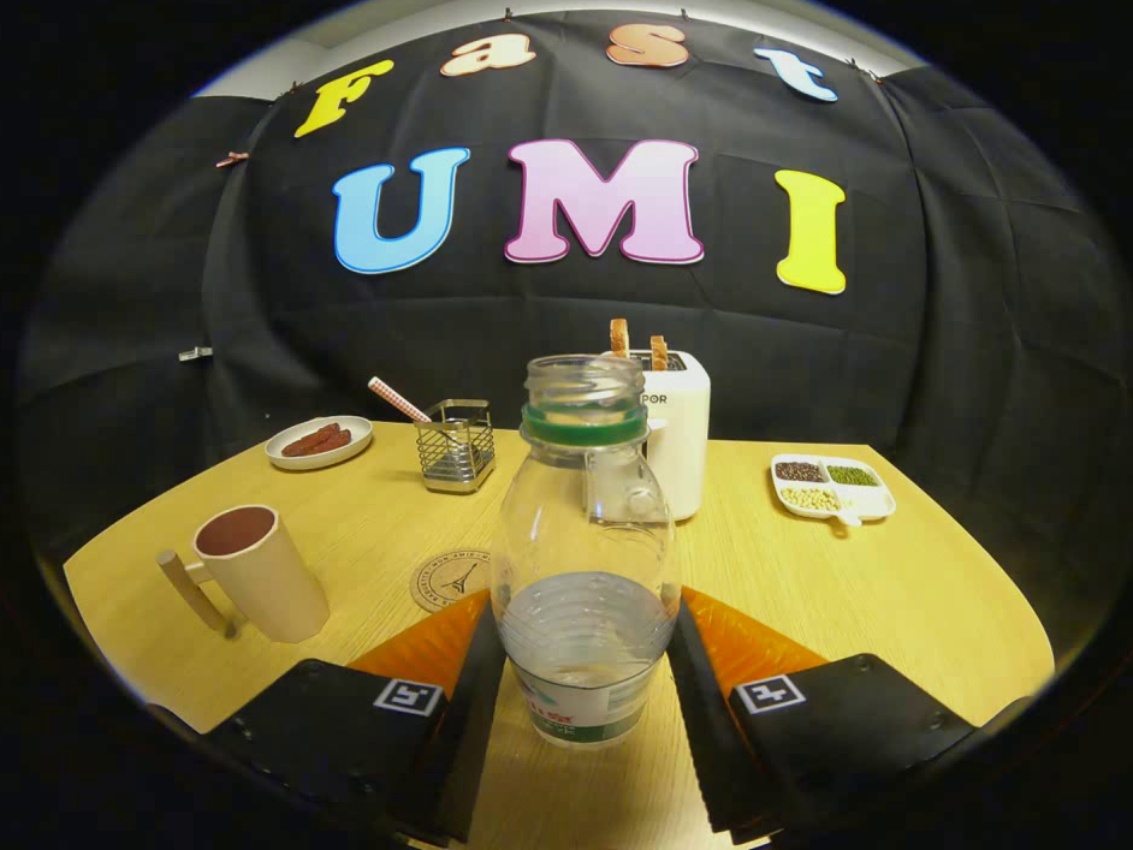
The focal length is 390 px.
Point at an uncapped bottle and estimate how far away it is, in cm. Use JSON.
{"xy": [585, 548], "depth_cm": 9.2}
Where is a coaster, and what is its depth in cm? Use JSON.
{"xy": [448, 580], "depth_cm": 28.2}
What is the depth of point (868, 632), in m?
0.202
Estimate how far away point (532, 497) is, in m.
0.096
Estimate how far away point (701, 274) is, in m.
0.610
